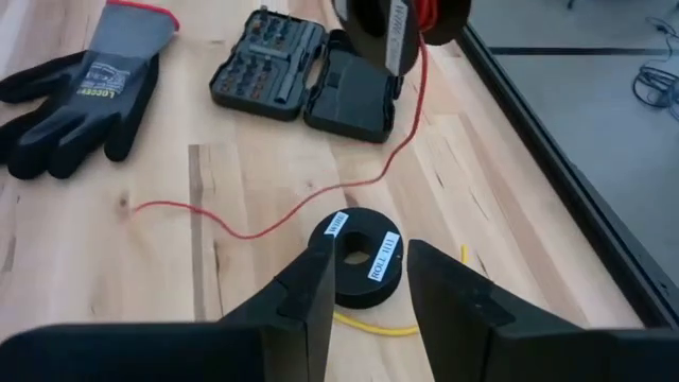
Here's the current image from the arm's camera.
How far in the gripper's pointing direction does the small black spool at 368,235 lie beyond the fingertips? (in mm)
approx. 126 millimetres
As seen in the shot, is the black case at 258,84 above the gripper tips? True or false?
true
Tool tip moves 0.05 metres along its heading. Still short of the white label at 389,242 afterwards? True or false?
true
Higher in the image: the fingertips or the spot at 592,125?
the spot at 592,125
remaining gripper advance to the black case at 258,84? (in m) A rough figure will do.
approx. 0.27 metres
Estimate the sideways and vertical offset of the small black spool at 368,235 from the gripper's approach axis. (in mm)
right: 9 millimetres, down: 60 millimetres
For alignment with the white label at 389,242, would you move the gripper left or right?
right
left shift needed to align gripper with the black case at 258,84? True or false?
true
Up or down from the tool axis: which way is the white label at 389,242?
down
